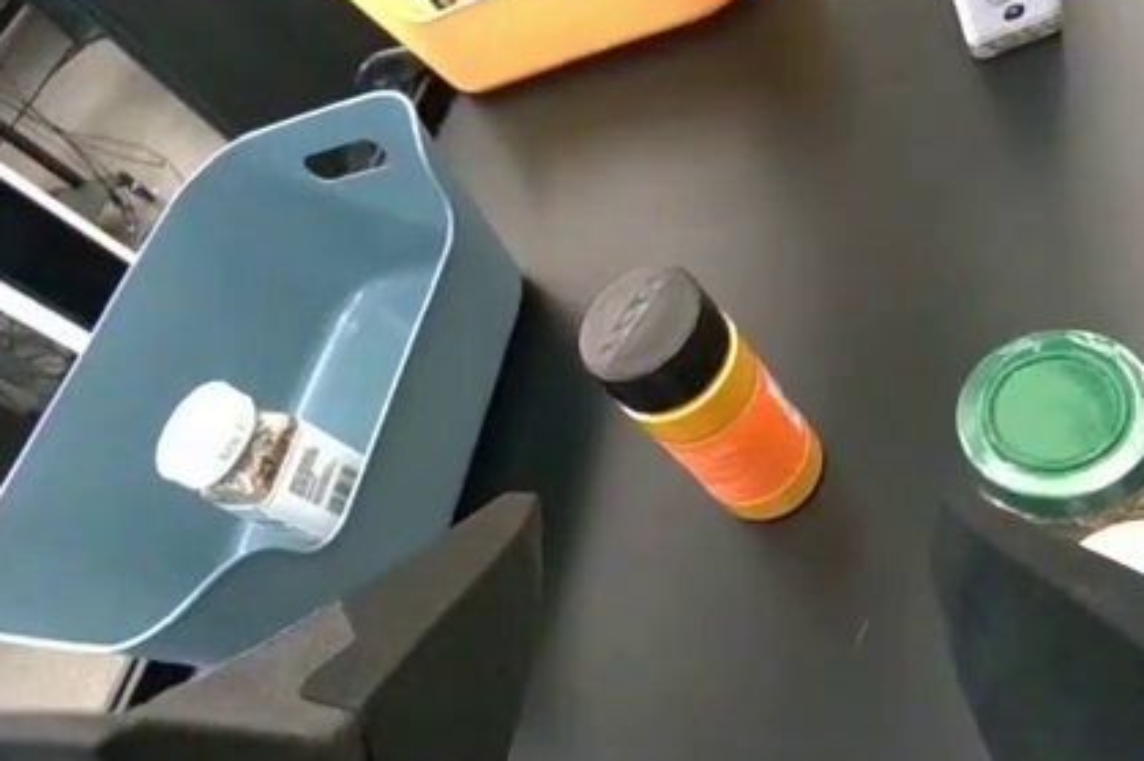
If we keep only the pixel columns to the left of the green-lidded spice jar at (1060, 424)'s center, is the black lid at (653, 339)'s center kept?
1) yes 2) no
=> 1
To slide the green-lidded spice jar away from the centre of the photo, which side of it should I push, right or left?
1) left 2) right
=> 1
